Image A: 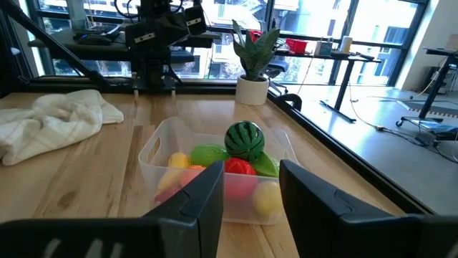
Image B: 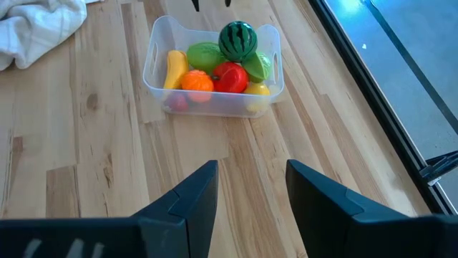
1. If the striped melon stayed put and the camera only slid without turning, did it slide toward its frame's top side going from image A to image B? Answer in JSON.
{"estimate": "no"}
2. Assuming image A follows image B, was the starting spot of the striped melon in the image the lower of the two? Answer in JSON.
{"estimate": "no"}
